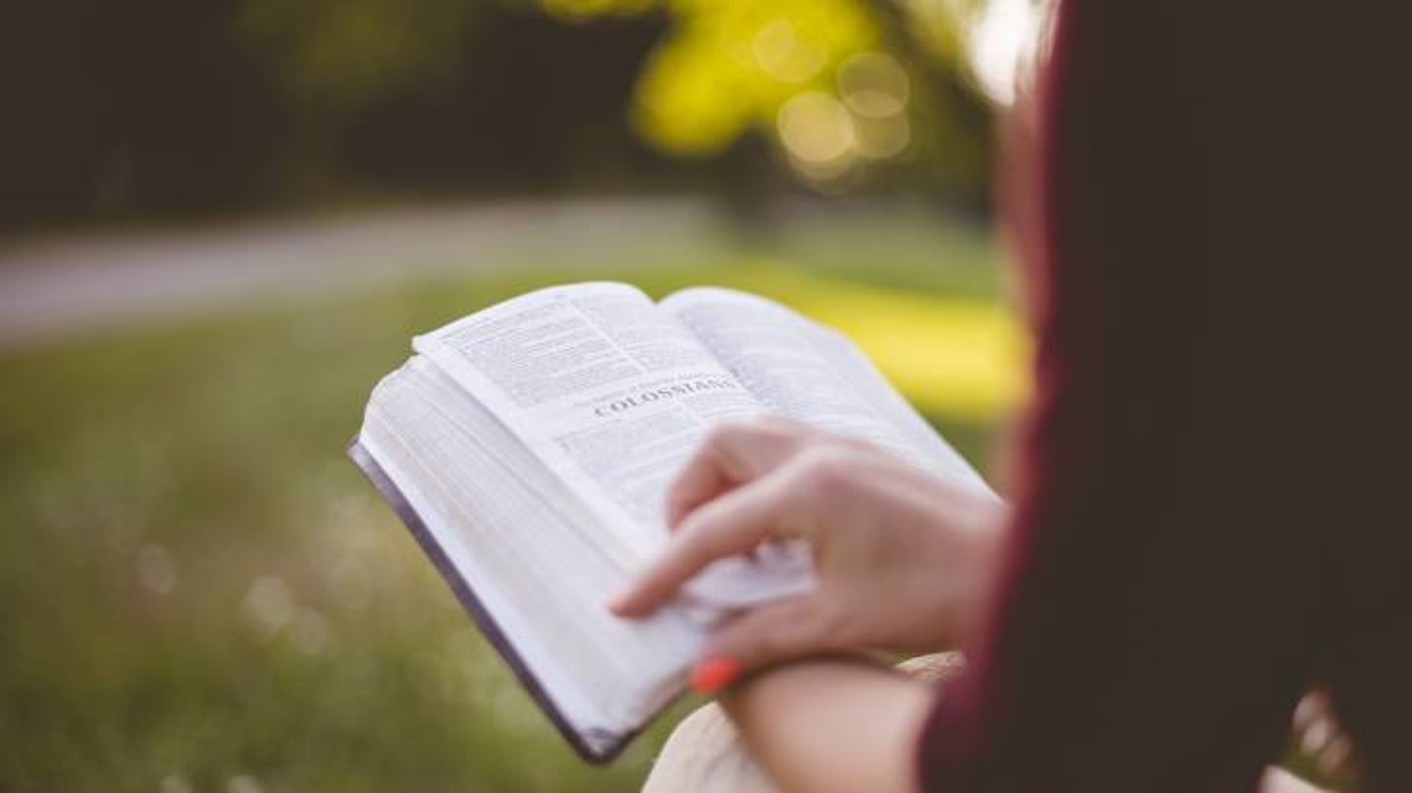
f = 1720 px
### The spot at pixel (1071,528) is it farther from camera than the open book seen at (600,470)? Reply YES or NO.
NO.

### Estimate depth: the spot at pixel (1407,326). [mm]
About 573 millimeters.

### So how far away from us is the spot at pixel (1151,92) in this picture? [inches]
About 21.0 inches.

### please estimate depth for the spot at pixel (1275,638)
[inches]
About 22.9 inches.

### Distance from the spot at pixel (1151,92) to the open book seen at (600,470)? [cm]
About 30.3 centimeters.

